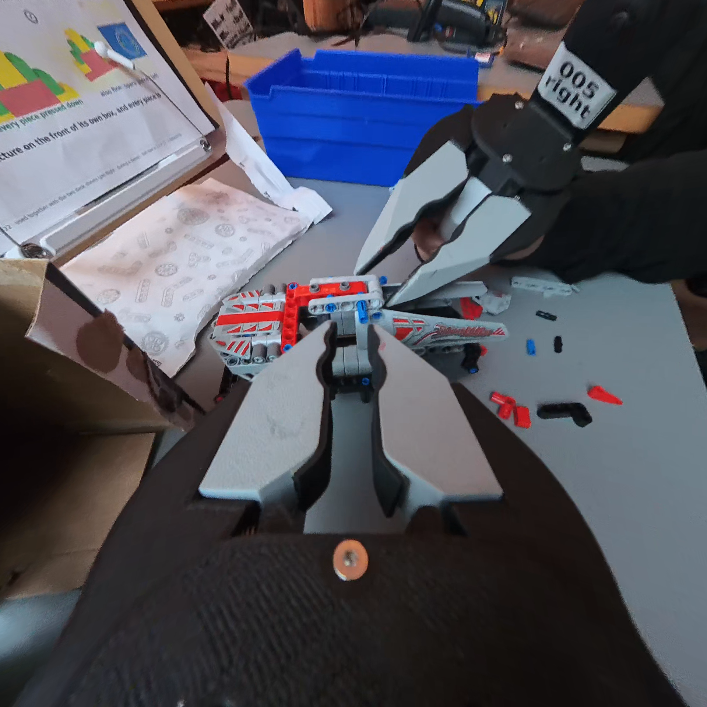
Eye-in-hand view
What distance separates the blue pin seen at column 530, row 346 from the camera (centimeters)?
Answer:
24.5 cm
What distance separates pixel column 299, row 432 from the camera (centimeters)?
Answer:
7.8 cm
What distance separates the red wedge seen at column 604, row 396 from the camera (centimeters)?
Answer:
21.8 cm
